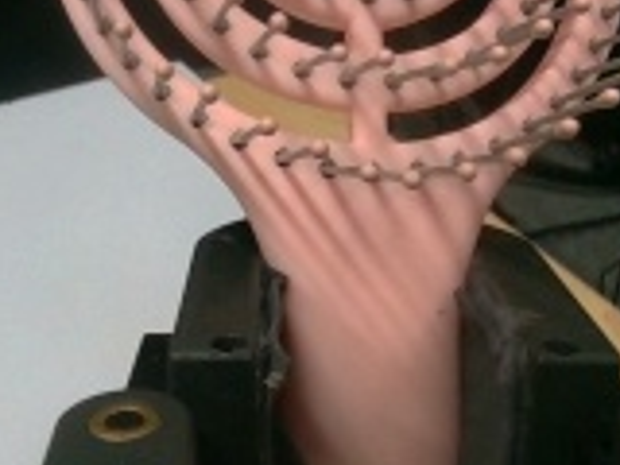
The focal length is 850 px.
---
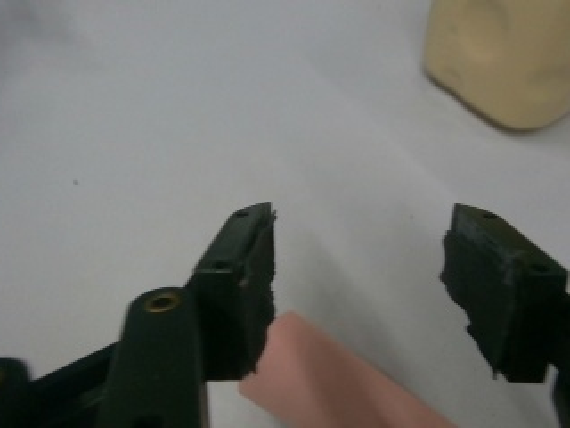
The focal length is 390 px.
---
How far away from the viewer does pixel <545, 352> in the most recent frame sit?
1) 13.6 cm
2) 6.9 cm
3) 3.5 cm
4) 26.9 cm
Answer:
2
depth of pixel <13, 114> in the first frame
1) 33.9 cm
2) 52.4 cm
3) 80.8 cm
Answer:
2
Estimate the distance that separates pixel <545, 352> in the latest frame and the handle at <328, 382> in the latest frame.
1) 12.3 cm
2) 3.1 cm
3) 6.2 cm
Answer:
3
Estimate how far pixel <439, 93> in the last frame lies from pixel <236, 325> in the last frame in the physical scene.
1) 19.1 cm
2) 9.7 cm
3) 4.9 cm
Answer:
1
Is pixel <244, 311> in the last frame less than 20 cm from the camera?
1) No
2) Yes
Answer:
2
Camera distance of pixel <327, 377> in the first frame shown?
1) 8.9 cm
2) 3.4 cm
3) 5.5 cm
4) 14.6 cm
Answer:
1
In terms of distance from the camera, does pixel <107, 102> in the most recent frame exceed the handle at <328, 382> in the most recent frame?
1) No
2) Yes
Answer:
2
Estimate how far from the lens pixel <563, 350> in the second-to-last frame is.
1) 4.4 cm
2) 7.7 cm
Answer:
2
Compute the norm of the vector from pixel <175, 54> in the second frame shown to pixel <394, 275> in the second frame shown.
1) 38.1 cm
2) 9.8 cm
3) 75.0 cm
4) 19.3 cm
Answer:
4
